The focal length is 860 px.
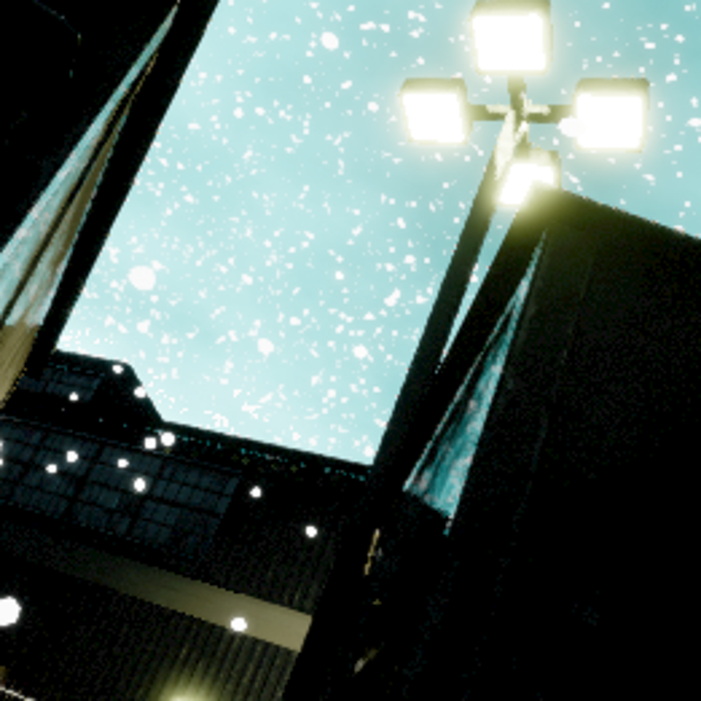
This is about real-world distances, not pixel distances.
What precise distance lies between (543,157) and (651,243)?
7.44 meters

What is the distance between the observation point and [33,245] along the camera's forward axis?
221cm

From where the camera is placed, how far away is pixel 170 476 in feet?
43.0

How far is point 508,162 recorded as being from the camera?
28.2 feet

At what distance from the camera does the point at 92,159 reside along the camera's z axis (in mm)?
2301

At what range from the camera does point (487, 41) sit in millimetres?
8349

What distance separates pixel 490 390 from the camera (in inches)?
83.5

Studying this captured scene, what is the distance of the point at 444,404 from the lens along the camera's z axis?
328 cm

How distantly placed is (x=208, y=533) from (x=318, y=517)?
1.72 m

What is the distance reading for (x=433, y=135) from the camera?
9523 millimetres

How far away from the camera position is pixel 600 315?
2197mm

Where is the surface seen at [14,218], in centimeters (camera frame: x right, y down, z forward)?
(-69, -27, 173)

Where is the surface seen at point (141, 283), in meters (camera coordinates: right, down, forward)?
(-0.84, -0.27, 3.39)

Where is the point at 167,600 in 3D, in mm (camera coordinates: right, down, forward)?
(-2571, 3481, 11695)
